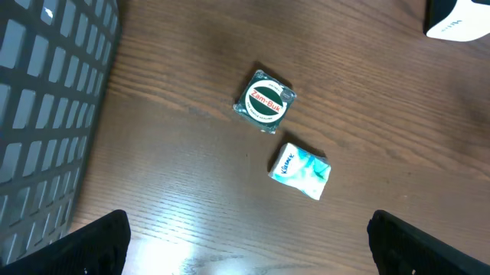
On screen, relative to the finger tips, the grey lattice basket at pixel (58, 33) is higher.
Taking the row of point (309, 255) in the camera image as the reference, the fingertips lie above it.
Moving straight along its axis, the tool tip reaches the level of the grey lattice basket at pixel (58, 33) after 120 mm.
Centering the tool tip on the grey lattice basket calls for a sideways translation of 134 mm left.
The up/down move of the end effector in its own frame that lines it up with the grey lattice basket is 62 mm up.
